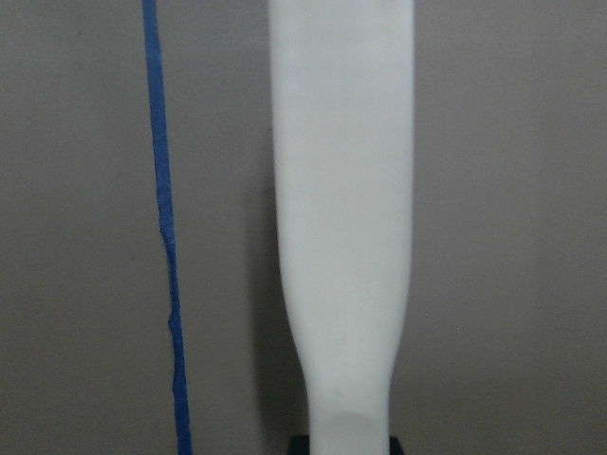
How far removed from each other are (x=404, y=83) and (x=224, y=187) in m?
0.198

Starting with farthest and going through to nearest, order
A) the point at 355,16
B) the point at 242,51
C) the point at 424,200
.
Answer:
1. the point at 424,200
2. the point at 242,51
3. the point at 355,16

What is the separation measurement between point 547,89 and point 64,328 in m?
0.374

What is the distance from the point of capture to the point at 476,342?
324 mm

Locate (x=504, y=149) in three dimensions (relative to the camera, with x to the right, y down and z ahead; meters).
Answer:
(0.140, -0.054, 0.307)

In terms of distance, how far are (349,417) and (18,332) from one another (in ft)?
0.902

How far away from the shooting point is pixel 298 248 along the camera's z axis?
121 mm

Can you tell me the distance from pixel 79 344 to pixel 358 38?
0.947ft

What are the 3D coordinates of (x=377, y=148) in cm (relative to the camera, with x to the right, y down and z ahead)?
(1.9, -2.1, 11.6)

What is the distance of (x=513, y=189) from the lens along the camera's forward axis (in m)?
0.311

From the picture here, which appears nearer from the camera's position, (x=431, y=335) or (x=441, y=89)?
(x=441, y=89)

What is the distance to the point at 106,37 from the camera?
0.282 meters

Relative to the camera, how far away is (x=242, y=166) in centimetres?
29.7

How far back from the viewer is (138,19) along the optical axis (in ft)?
0.924

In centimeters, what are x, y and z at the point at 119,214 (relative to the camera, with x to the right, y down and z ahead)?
(-12.5, -0.8, 29.6)

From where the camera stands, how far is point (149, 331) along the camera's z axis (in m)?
0.307

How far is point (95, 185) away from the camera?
29.2cm

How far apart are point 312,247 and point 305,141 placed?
1.12 inches

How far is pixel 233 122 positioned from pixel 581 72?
0.800ft

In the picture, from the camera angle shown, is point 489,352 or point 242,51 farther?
point 489,352

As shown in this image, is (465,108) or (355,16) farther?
(465,108)

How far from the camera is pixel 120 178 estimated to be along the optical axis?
0.293 metres

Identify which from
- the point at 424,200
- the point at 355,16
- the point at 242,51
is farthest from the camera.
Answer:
the point at 424,200
